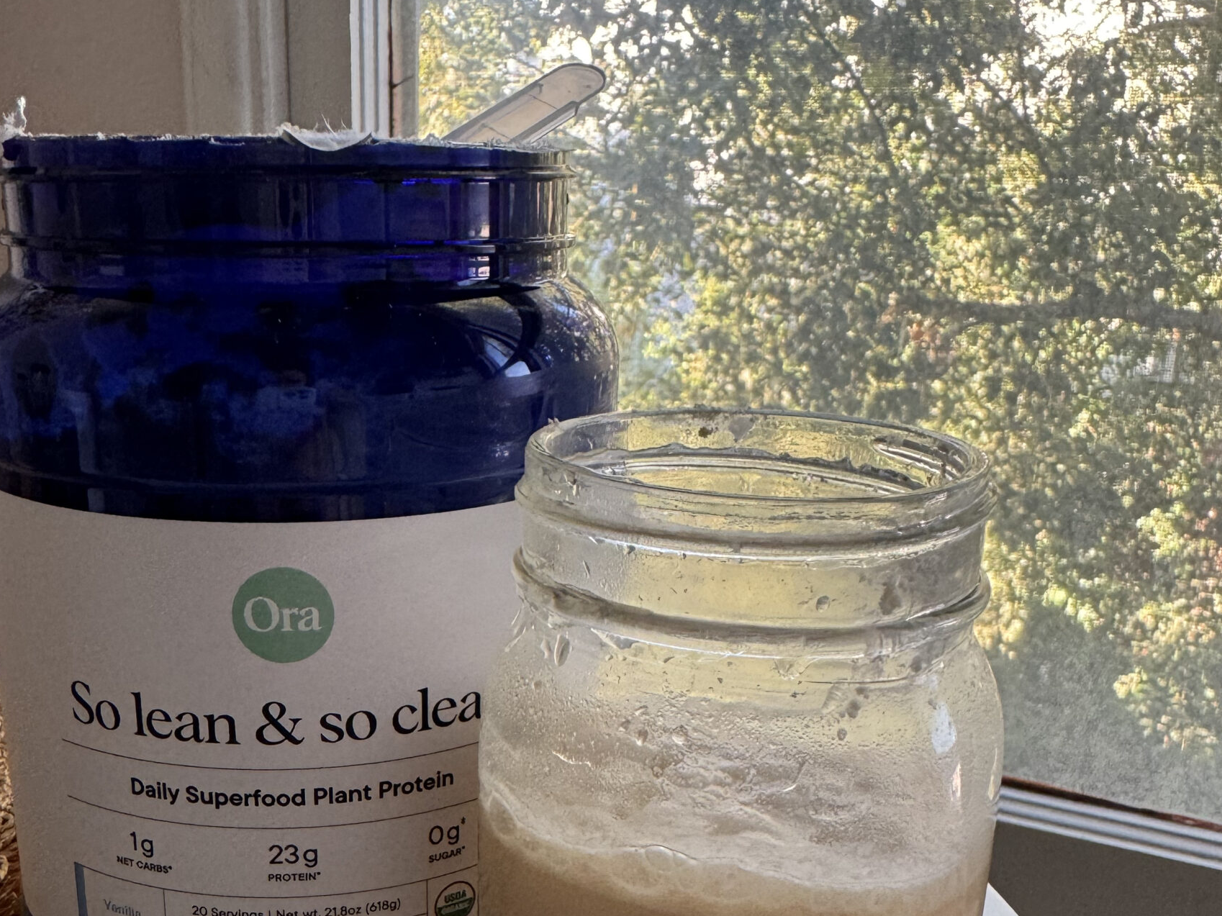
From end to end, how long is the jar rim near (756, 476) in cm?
7.8 centimetres
